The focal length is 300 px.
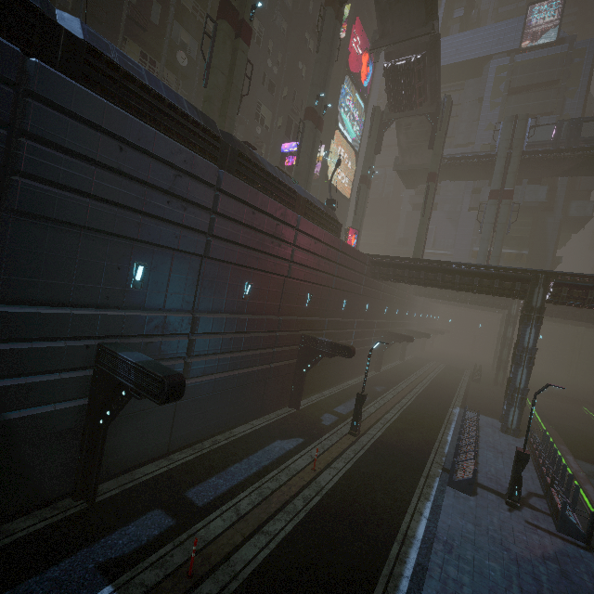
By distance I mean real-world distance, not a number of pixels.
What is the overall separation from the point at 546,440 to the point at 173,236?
2545 cm

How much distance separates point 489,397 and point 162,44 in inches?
1679

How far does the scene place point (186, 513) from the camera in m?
9.48

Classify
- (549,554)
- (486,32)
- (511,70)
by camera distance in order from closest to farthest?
(549,554) → (511,70) → (486,32)

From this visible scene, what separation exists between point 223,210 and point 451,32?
82.4m

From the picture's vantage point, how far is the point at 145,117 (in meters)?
9.90

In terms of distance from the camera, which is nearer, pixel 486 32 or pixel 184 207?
pixel 184 207

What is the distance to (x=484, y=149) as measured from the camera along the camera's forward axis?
150 ft

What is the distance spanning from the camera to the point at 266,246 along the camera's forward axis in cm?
1507

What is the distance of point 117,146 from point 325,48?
2276cm

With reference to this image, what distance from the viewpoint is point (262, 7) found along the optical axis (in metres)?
26.5

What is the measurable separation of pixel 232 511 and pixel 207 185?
11802 millimetres

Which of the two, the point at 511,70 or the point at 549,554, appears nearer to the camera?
the point at 549,554

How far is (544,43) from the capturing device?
42.7 m

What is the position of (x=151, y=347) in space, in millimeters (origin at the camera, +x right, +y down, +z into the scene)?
(-5234, 1823, 10703)

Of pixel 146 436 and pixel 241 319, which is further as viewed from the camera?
pixel 241 319

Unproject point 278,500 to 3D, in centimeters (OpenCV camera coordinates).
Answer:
(-66, 740, 1078)

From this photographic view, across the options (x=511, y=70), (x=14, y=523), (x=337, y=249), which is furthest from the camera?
(x=511, y=70)

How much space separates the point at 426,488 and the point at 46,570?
44.0 feet

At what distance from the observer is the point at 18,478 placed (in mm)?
8234

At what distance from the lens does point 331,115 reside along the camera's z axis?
37.6m

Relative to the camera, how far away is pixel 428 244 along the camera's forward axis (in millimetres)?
51125

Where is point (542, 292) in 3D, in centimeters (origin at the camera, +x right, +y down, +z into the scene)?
(1768, -30, 2139)
